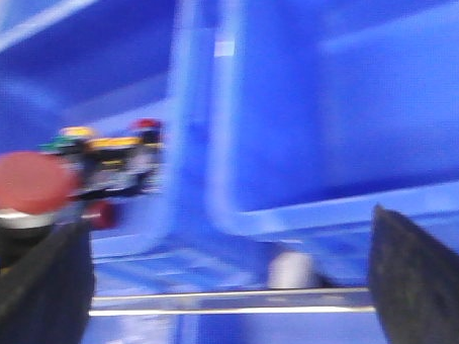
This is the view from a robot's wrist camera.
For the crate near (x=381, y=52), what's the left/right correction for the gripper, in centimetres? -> right: 16.2 centimetres
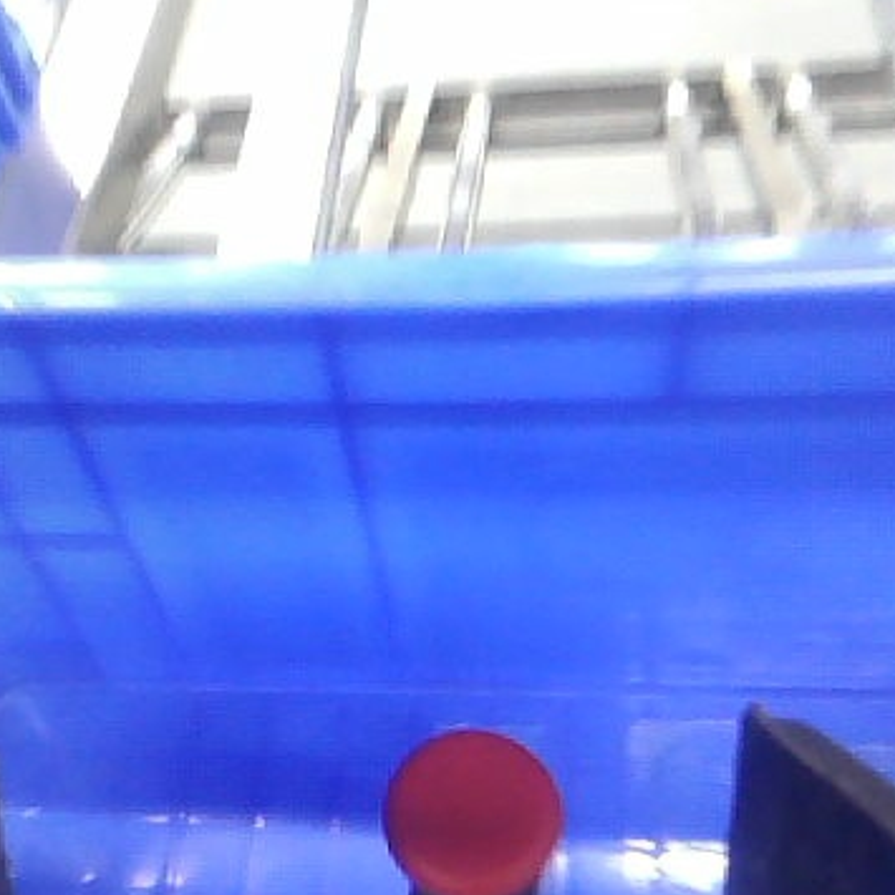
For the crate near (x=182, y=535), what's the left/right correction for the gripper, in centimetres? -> left: 4.1 centimetres
